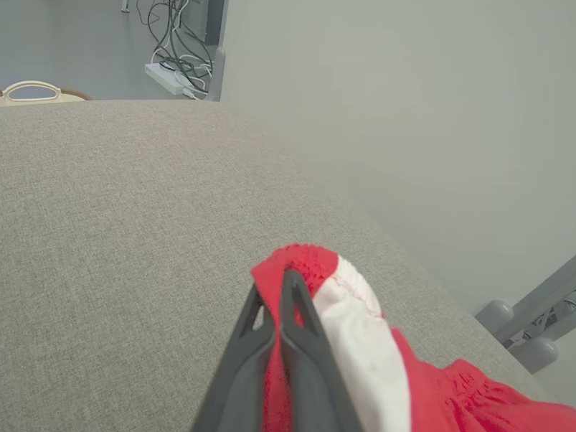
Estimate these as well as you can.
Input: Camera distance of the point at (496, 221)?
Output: 21.2 inches
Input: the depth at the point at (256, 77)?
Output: 37.3 inches
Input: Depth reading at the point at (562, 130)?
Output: 17.9 inches
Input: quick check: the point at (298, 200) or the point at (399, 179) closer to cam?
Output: The point at (298, 200)
